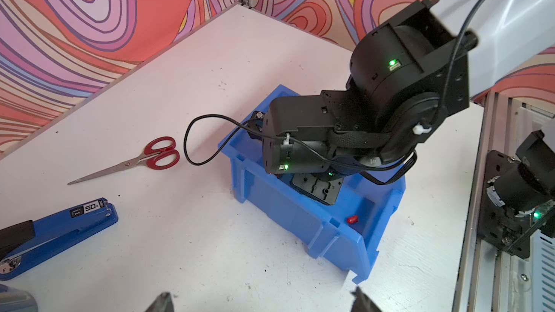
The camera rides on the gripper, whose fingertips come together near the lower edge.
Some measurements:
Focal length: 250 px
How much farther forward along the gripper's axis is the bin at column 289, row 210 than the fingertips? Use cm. Still 21.3 centimetres.
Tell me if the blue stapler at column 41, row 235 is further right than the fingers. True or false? false
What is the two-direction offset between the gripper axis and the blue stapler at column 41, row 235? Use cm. You'd move 27.9 centimetres to the left and 13.5 centimetres down.
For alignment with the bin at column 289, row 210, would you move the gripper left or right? Right.
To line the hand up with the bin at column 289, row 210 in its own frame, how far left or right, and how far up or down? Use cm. The alignment correction needed for the bin at column 289, row 210 in the gripper frame is 3.8 centimetres to the right and 11.8 centimetres down.
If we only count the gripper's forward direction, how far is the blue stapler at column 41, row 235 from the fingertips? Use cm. Estimated 18.9 centimetres.
